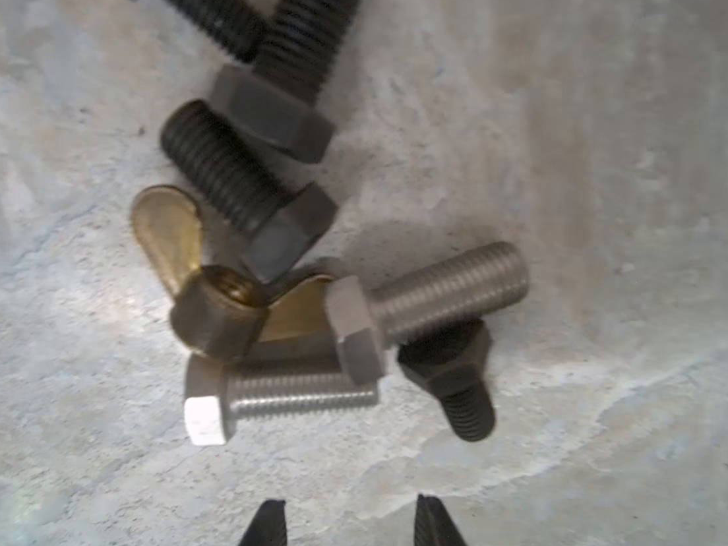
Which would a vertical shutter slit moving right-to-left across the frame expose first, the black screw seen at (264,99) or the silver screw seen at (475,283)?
the silver screw
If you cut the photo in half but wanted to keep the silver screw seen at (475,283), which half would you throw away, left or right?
left
